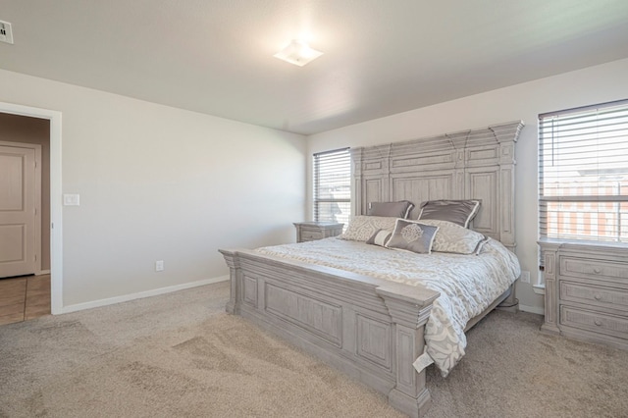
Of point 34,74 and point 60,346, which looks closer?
point 60,346

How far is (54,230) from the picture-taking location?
10.0ft

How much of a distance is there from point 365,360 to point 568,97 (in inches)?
117

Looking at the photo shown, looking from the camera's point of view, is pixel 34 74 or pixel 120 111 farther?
pixel 120 111

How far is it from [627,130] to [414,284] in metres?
2.50

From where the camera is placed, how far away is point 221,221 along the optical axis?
169 inches

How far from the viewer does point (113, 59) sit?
255 centimetres

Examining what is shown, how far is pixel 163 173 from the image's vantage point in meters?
3.76

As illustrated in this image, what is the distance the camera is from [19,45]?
7.68 feet

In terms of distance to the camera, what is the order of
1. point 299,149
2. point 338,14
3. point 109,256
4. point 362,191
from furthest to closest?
point 299,149 > point 362,191 > point 109,256 > point 338,14

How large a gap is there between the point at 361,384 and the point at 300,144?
411cm

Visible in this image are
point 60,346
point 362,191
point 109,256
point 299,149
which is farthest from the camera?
point 299,149

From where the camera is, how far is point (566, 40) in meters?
2.29

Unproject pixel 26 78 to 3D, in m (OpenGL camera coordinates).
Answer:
(-2.68, 1.21, -2.88)

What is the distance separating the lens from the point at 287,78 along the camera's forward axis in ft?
9.59

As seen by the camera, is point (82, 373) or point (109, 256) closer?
point (82, 373)

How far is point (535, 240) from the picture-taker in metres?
3.03

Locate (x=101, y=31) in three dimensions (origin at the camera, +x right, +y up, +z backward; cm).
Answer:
(-148, 123, -215)

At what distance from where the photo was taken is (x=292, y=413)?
1.61 metres

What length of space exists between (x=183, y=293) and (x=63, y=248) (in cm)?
128

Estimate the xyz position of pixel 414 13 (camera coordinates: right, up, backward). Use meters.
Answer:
(0.63, 1.23, -1.95)

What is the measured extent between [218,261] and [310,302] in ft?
7.97

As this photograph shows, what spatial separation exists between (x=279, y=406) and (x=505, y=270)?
2.17 meters
